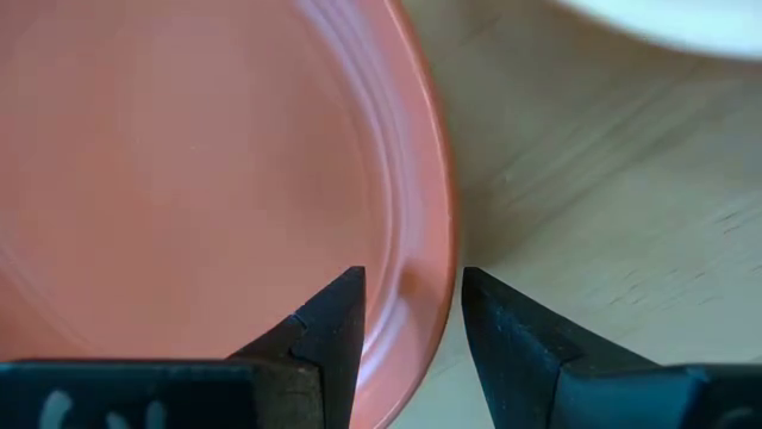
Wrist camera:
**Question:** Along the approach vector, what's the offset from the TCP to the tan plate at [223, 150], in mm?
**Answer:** 21

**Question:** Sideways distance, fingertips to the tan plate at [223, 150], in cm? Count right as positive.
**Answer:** -5.9

